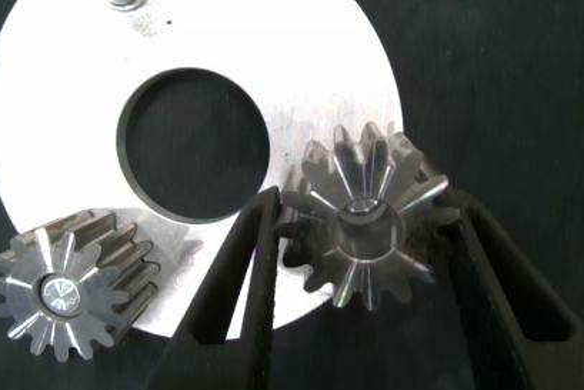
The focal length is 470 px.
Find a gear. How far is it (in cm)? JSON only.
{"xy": [76, 287], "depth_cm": 13.4}
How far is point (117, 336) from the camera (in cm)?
14.1
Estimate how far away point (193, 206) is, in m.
0.16
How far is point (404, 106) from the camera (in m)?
0.15
